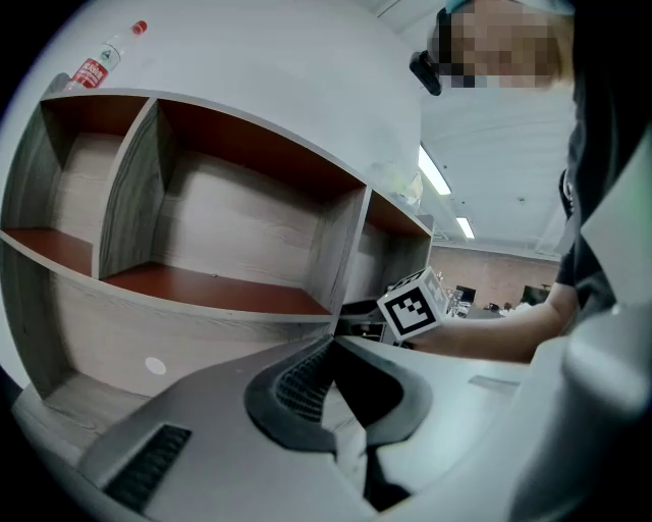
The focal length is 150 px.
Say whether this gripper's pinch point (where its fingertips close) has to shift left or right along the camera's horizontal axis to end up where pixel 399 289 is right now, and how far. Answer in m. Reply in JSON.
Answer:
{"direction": "right", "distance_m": 0.085}

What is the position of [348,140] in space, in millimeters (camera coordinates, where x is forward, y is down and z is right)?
(333, -310, 55)

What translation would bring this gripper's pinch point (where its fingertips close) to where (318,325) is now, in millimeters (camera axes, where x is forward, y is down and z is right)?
(135, 55, -23)

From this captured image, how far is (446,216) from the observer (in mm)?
3025

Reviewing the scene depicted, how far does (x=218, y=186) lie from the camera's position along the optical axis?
0.728ft

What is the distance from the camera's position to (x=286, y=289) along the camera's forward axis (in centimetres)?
29.2

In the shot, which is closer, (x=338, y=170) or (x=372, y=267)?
(x=338, y=170)

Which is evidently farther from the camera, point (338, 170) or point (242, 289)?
point (242, 289)

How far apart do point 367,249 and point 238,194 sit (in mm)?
335

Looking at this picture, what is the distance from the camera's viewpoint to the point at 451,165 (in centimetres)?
168.2

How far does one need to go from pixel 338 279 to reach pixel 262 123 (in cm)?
22.6

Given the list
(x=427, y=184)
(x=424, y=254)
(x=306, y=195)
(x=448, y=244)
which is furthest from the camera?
(x=448, y=244)

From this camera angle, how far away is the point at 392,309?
0.191m

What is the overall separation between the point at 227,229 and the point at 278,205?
0.345ft

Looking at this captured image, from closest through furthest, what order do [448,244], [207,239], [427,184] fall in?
[207,239]
[427,184]
[448,244]

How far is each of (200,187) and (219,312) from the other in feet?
0.724

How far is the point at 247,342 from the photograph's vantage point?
0.280 metres

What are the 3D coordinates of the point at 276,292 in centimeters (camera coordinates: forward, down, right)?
(25.8, 5.5, -8.9)

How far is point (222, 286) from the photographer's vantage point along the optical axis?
20.0cm

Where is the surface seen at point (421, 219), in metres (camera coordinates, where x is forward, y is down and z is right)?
(0.389, -0.117, 0.265)

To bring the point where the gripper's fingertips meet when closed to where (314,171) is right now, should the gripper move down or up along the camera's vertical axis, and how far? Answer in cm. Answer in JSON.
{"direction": "up", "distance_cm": 19.1}

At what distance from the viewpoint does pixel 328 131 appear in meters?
0.301

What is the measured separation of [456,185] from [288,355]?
3.240 m

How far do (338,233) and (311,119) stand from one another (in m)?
0.282

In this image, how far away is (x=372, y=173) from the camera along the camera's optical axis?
279 mm

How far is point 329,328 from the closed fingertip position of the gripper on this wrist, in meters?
0.124

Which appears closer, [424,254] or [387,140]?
[424,254]
